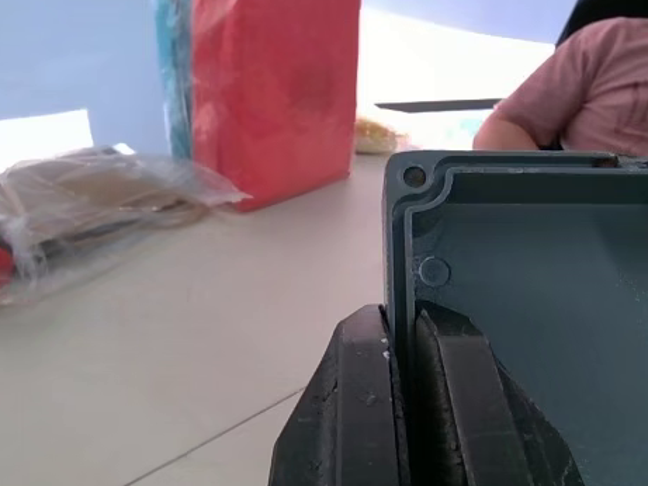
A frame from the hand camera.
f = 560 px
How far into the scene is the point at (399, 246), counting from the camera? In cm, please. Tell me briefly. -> Along the camera's viewing axis, the point at (399, 246) is 9.3 centimeters out.
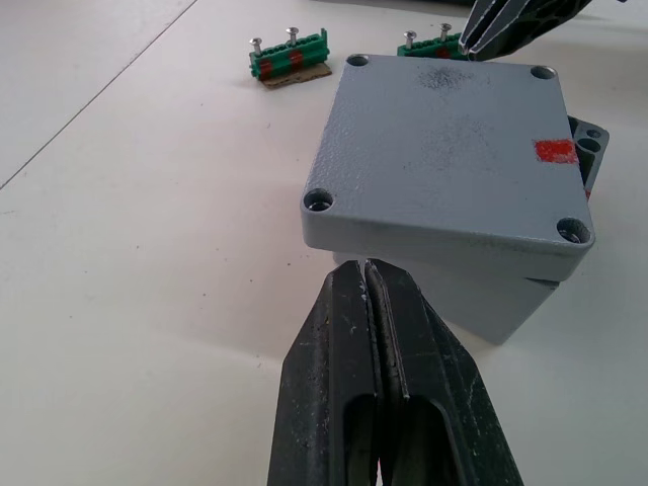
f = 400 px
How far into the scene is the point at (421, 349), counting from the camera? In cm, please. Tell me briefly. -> Along the camera's viewing axis, the point at (421, 349) is 6.4 centimeters out.
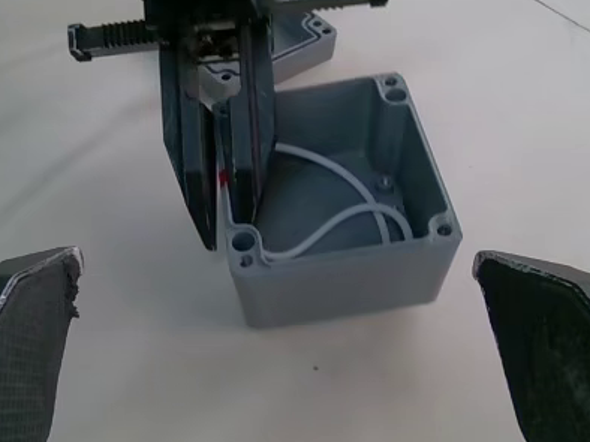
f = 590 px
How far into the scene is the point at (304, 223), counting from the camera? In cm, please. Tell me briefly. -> Along the camera's viewing axis, the point at (304, 223) is 21.4 centimeters out.
